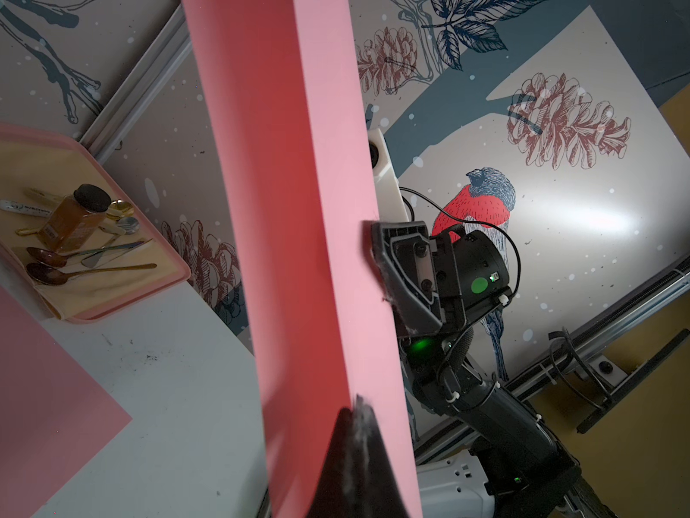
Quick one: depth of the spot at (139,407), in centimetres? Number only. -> 43
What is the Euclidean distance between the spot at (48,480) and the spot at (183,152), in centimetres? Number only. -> 56
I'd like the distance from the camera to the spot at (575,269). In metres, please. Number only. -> 0.61
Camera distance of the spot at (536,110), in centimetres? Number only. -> 56
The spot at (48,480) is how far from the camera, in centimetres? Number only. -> 32
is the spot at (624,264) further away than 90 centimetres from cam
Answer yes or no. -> No
